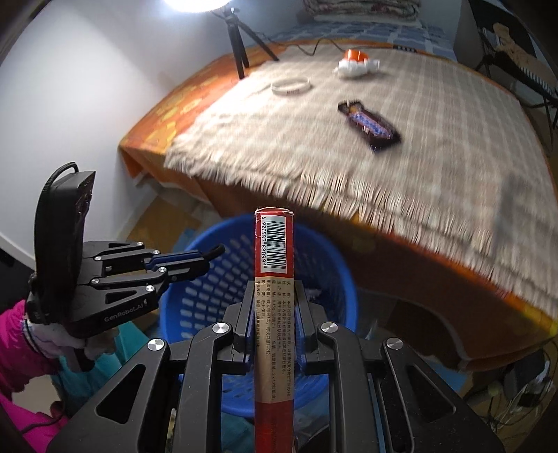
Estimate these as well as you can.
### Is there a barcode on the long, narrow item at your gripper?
Yes, there is a barcode near its top end.

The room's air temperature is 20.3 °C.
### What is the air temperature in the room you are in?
20.3 °C

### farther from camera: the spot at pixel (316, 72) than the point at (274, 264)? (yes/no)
Yes.

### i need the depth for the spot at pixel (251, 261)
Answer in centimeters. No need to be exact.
37

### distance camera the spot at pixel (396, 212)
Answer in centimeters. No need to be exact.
17

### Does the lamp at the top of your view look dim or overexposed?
Overexposed, bright white.

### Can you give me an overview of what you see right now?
A long, narrow red item with a barcode is at my black gripper, above a round blue container on the floor. Behind it is a table with a woven beige cover holding a few small items, including a white ring and a dark wrapped packet. Another black gripper device is on the left near a person in pink, and a lit lamp on a tripod stands at the top.

